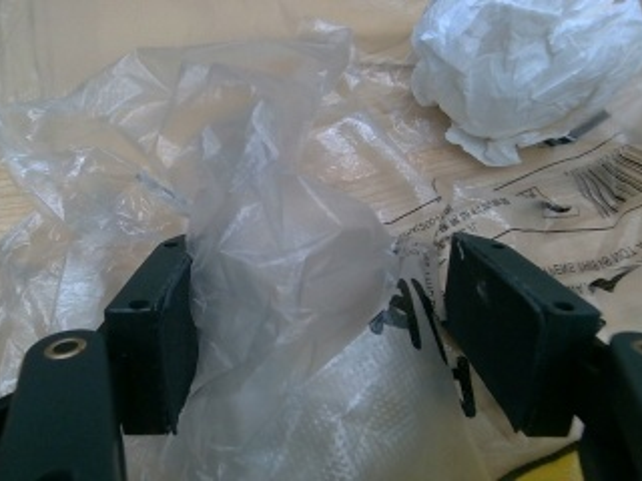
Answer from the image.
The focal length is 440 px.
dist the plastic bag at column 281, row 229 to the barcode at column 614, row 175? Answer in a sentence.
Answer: I get 8.9cm.
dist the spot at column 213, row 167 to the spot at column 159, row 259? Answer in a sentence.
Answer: I get 3.9cm.
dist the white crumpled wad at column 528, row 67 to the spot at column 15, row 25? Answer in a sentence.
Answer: I get 18.0cm.
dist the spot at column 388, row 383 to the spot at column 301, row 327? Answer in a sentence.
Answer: I get 2.0cm.
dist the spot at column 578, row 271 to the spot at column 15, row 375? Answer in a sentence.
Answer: I get 12.7cm.
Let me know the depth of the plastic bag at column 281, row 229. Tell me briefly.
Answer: About 10.2cm from the camera.
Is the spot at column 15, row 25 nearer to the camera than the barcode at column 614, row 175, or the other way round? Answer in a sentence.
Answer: It's the barcode at column 614, row 175.
